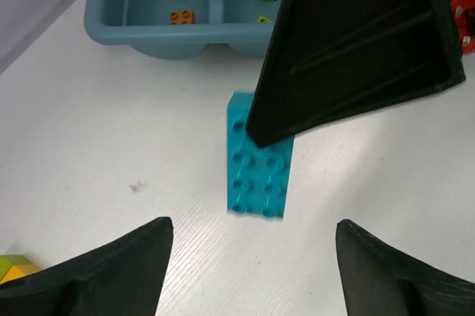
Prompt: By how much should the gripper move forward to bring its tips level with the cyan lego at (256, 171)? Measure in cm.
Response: 1.9 centimeters.

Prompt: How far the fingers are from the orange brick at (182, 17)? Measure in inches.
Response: 15.1 inches.

